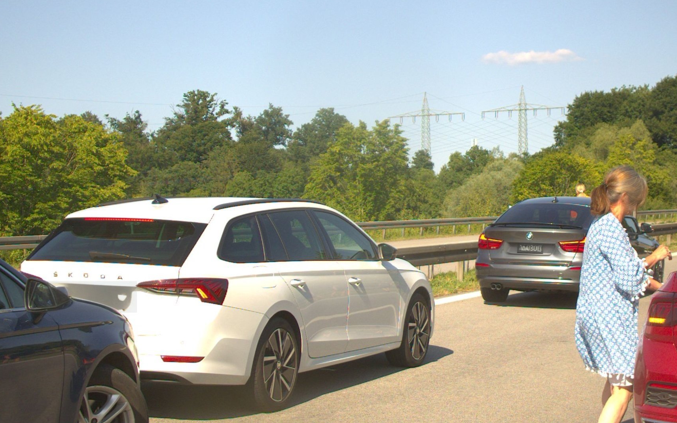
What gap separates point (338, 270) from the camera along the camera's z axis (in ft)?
33.2

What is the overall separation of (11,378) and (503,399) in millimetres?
5129

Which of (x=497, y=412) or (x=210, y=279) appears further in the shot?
(x=497, y=412)

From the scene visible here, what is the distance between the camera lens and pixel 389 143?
2972 inches

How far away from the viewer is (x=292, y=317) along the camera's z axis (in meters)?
9.58

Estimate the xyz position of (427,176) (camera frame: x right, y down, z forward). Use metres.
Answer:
(5.08, -1.97, 77.10)

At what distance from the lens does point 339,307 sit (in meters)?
9.99

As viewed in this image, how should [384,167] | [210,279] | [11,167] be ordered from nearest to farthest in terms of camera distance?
[210,279]
[11,167]
[384,167]

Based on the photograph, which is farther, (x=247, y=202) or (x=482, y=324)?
(x=482, y=324)

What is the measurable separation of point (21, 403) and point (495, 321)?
10842 mm

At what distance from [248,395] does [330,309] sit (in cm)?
115

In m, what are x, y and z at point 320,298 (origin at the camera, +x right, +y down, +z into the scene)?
(-0.13, 0.62, 9.76)

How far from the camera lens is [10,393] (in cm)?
574

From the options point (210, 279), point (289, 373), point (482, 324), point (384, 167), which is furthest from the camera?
point (384, 167)

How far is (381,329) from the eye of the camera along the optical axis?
35.2 feet

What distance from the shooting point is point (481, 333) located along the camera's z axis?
14.7 metres

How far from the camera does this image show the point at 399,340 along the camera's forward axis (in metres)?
11.1

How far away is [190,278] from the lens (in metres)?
8.56

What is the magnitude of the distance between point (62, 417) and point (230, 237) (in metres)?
2.98

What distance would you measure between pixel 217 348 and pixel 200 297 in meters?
0.34

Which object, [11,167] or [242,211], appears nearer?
[242,211]

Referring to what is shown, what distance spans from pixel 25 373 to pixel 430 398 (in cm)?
473

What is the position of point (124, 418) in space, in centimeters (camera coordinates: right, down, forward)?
(-107, 102, 678)
